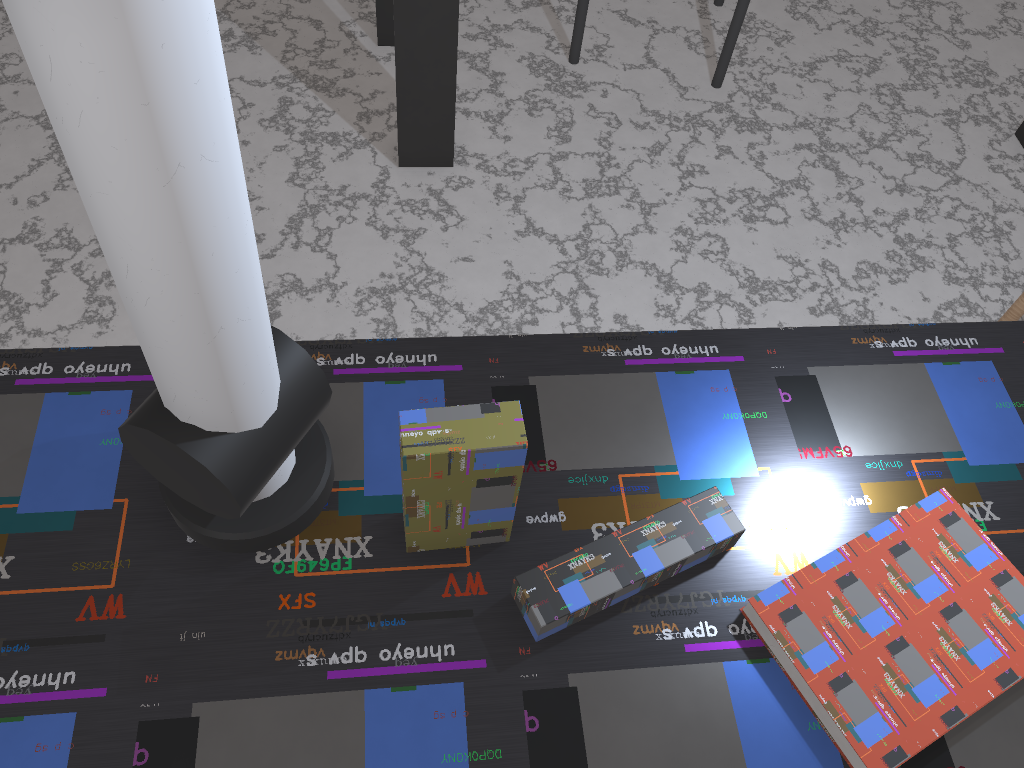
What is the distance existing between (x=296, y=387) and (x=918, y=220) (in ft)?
5.972

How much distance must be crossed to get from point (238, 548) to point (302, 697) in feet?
0.436

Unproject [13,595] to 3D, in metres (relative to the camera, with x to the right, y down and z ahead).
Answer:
(-0.398, 0.169, 0.689)

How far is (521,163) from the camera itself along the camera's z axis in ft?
6.669

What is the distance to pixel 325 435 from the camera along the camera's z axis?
0.757 metres

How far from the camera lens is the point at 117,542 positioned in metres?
0.721

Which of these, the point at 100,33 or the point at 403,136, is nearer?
the point at 100,33

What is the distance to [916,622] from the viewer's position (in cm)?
71.5

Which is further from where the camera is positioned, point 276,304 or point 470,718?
point 276,304

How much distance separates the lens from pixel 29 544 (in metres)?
0.714

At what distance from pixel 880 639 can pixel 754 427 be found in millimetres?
224

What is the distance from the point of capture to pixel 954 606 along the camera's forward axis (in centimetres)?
72.6

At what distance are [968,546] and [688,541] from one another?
25.6 centimetres

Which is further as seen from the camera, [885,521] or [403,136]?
[403,136]

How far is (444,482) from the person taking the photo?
2.100 ft

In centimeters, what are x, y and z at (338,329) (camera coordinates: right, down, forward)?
(-34.5, -10.8, 171.6)

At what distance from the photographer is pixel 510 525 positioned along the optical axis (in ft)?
2.372
